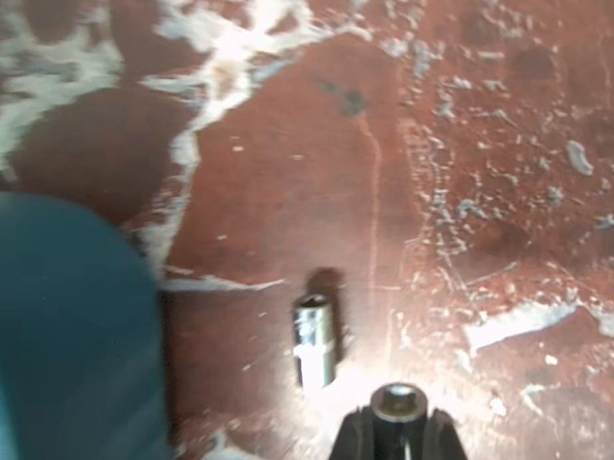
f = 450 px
pixel (3, 297) camera distance (inches): 4.7
depth reading for pixel (131, 46) (inches): 6.2
measured distance pixel (58, 251) to pixel (3, 297) (inches): 1.0
pixel (58, 251) z distance from camera (inches): 5.6
depth at pixel (330, 382) (inches): 5.8
pixel (237, 277) distance from pixel (399, 292) (inches): 2.2
